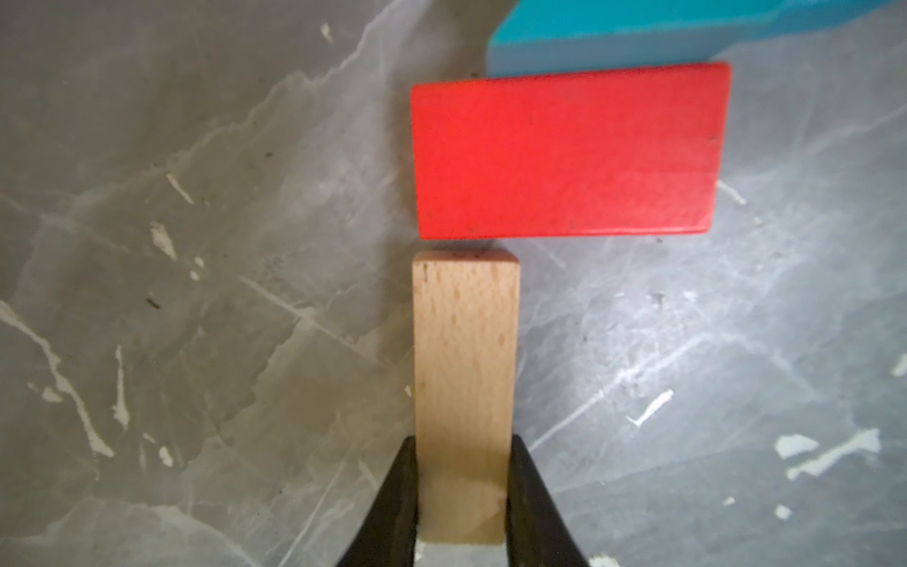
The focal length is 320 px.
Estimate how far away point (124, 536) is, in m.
0.125
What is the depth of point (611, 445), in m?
0.092
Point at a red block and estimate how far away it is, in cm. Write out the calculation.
Location: (577, 154)
Edge pixels: (414, 163), (721, 146)
Apparent span = √((721 − 414)² + (163 − 146)²) = 307 px
Real span ≈ 6.0 cm
Depth = focal length × real span / apparent span = 320 × 6.0 / 307 = 6.3 cm
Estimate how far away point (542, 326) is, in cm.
8.7
